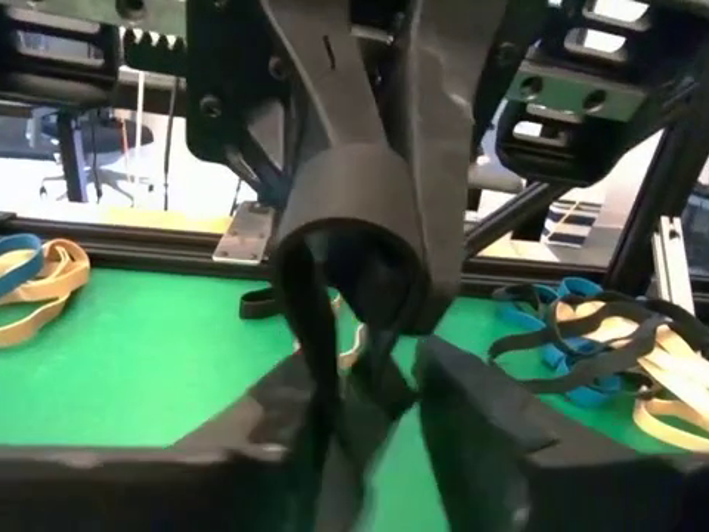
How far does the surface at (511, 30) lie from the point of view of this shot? Approximately 101 millimetres.
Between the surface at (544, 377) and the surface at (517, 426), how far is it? Approximately 361 millimetres.
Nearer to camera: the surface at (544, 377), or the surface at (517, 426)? The surface at (517, 426).
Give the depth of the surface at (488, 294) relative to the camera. Approximately 509 millimetres.
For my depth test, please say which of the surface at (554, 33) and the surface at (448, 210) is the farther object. The surface at (554, 33).
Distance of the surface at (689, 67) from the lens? Approximately 135 millimetres.
